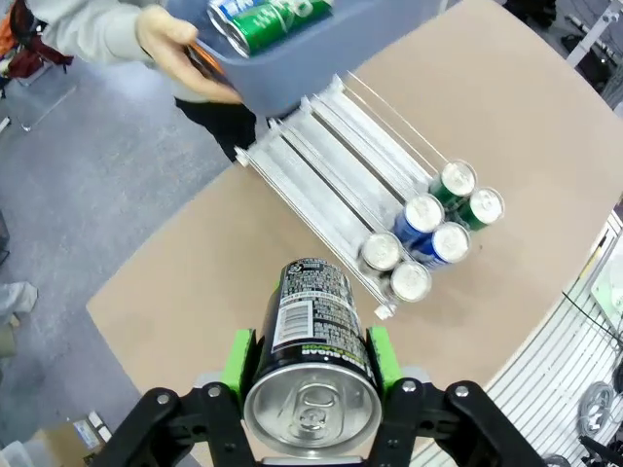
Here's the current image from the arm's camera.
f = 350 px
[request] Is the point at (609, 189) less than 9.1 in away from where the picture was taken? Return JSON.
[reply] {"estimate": false}
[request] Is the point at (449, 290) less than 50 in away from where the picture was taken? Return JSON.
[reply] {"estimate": true}
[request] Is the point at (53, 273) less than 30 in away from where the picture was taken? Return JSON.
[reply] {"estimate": false}
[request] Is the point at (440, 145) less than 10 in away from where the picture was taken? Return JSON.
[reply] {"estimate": false}
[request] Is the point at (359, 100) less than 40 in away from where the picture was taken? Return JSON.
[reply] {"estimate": true}
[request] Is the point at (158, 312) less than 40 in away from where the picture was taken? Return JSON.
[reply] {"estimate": true}
